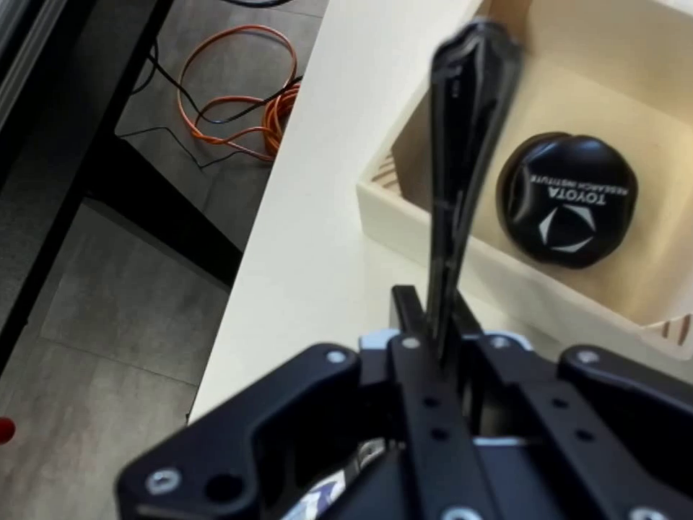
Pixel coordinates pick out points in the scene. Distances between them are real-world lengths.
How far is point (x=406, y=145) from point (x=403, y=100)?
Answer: 6.3 cm.
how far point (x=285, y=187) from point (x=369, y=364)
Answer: 16.7 cm.
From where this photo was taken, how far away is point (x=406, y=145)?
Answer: 23.2 cm.
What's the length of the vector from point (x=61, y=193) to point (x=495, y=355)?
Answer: 26.4 cm.
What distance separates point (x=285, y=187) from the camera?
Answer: 27.8 cm.
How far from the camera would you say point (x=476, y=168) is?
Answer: 13.8 cm.
